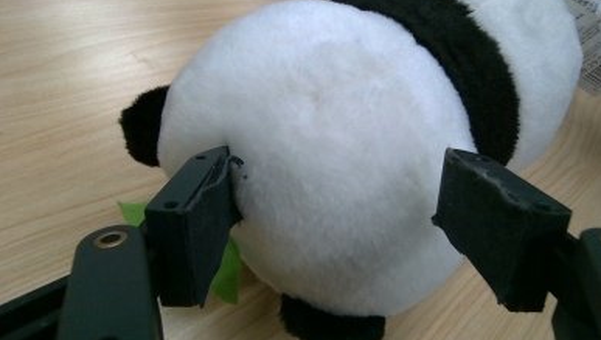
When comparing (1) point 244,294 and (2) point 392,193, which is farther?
(1) point 244,294

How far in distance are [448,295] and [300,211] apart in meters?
0.127

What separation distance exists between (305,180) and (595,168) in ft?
1.081

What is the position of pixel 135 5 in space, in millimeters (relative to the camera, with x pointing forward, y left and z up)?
(296, 146, 146)

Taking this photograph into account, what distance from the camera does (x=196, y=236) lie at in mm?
72

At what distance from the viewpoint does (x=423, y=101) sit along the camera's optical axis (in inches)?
4.60

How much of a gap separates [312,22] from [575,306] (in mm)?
109

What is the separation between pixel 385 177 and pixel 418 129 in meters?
0.021

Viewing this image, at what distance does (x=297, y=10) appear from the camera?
124 millimetres

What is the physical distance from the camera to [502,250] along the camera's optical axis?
72 mm

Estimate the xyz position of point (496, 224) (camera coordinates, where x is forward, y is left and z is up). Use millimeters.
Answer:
(73, -43, -12)

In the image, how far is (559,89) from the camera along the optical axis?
15.1cm

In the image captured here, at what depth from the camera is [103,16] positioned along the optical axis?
27.6 cm

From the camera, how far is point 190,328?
0.151 meters

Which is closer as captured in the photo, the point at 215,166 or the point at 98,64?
the point at 215,166

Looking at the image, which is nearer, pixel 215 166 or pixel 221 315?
pixel 215 166

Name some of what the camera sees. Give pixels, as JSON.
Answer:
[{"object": "green scrap", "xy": [227, 272]}]

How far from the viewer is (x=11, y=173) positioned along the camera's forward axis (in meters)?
0.175
